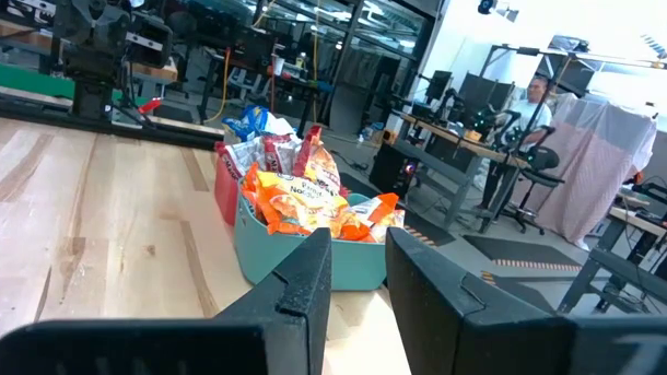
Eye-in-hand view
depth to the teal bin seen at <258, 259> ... 36 centimetres
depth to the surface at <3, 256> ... 30 centimetres
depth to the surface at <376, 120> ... 504 centimetres
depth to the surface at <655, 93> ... 439 centimetres
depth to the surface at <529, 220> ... 466 centimetres
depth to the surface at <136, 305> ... 30 centimetres
